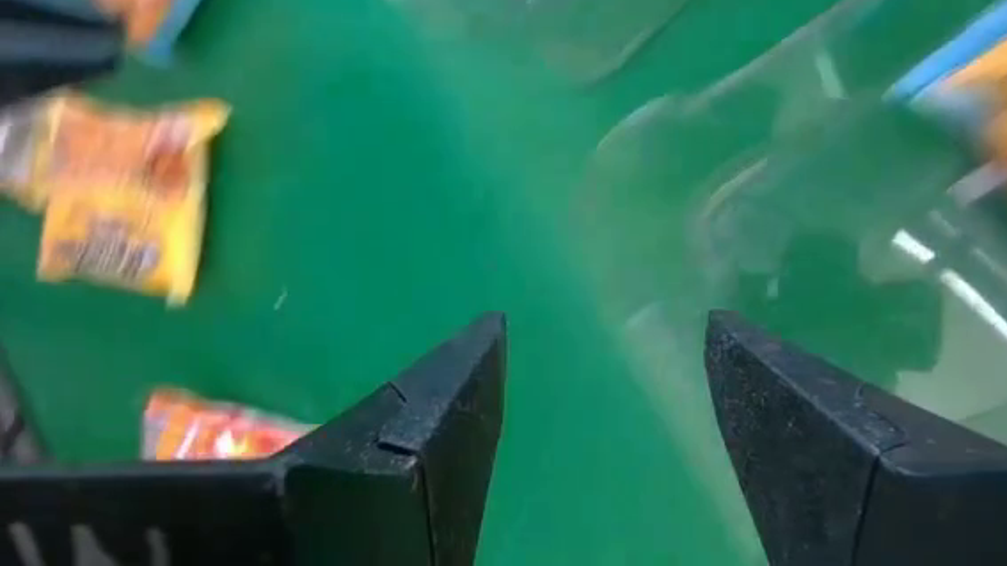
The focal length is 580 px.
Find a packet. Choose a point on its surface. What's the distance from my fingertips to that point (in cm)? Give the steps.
Where the fingertips would meet: at (619, 346), depth ~ 10.9 cm
Packet: at (196, 430), depth ~ 32.8 cm
Forward = object depth - fingertip depth = 32.8 - 10.9 = 21.9 cm
Right of the fingertips ~ -22.0 cm
Down from the fingertips ~ 8.6 cm
Straight-line distance = sqrt(forward**2 + right**2 + down**2) = sqrt(21.9**2 + (-22.0)**2 + 8.6**2) = 32.2 cm
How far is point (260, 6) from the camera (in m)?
0.369
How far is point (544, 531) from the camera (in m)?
0.281
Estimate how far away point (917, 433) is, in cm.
6.3
